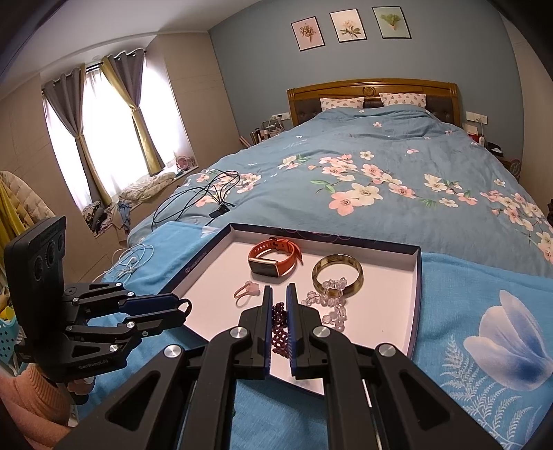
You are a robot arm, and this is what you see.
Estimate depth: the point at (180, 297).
~27.8 centimeters

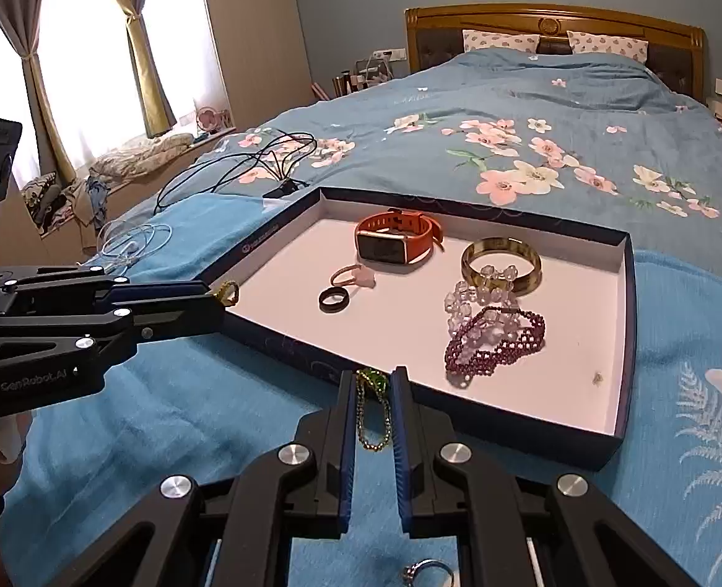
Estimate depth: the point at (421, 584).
~12.2 centimeters

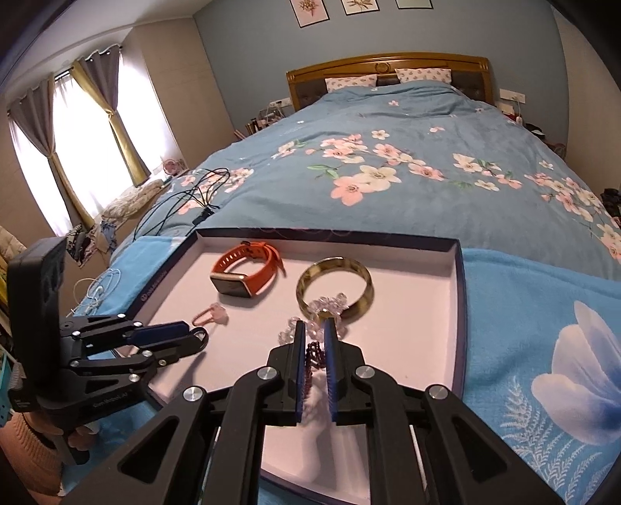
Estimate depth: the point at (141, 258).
~34.2 centimeters

